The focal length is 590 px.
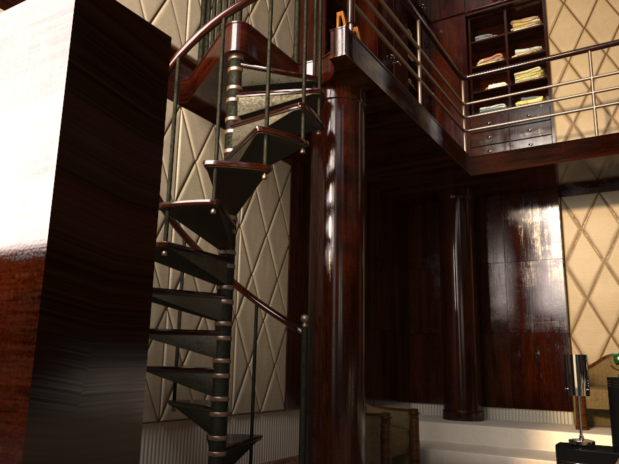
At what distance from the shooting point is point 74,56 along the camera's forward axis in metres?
1.32

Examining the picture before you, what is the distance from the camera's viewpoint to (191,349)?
2662 millimetres

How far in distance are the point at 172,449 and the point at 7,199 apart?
7.18 feet

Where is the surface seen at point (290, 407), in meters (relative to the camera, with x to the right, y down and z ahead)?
(-0.13, 1.22, 4.10)

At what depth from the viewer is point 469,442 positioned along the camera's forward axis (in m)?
4.38

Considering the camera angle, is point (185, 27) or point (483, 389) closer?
point (185, 27)

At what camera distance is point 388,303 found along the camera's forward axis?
5.13 metres

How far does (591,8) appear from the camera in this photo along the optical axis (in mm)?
5307

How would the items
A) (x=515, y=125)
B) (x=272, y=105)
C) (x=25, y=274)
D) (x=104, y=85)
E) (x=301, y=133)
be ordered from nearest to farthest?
(x=25, y=274) → (x=104, y=85) → (x=301, y=133) → (x=272, y=105) → (x=515, y=125)

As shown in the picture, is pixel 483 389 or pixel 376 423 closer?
pixel 376 423

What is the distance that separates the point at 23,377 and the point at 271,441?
296cm

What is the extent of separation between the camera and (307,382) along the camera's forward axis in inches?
116

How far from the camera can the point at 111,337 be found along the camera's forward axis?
1335mm

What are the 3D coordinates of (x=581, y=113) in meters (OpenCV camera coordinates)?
(2.35, -1.03, 5.17)

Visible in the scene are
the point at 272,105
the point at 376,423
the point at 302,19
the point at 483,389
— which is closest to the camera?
the point at 272,105

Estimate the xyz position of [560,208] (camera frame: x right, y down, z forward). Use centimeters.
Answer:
(215, -20, 511)

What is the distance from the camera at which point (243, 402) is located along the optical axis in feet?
12.0

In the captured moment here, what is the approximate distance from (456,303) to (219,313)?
2762mm

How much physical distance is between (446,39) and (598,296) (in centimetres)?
292

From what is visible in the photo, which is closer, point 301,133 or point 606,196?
point 301,133

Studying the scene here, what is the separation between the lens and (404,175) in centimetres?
480

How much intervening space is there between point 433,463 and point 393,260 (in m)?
1.84

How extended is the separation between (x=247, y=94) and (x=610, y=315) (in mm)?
3518
